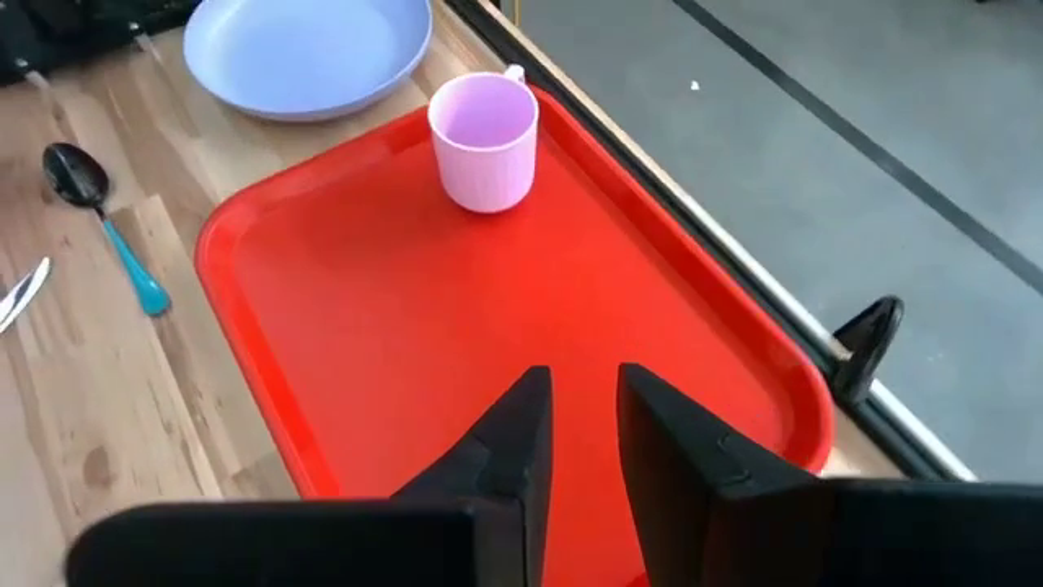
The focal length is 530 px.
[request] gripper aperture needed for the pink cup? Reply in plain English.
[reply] 3.2 in
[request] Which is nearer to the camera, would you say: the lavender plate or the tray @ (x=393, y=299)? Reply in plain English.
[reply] Looks like the tray.
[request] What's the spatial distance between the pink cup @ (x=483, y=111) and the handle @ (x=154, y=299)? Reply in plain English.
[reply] Around 12.3 in, point to point.
